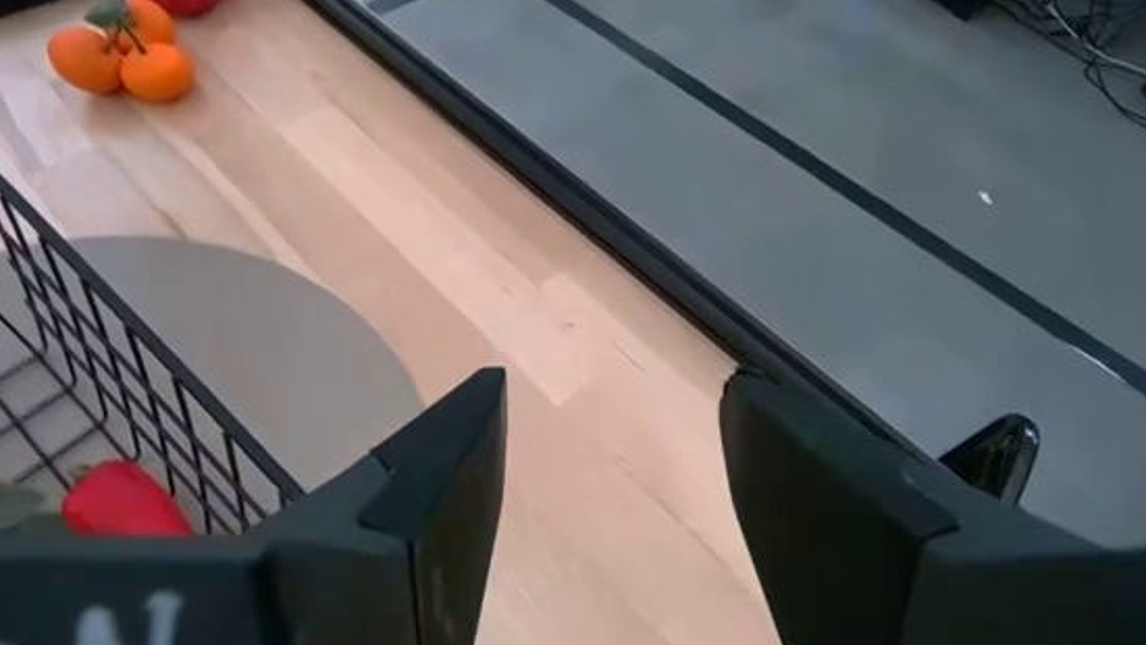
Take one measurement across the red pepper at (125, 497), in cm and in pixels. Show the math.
Actual size ≈ 4.4 cm
Opposite edges: (68, 495), (172, 499)
Size in the image = sqrt((172 - 68)^2 + (499 - 495)^2) = 104 px
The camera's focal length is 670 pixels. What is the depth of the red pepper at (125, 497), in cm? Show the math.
Depth = focal length * actual size / size in the image = 670 * 4.4 / 104 = 28.3 cm
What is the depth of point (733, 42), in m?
1.89
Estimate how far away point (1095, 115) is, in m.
1.90
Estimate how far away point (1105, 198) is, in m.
1.70
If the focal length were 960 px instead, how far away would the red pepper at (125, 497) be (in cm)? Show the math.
Depth = focal length * actual size / size in the image = 960 * 4.4 / 104 = 40.6 cm
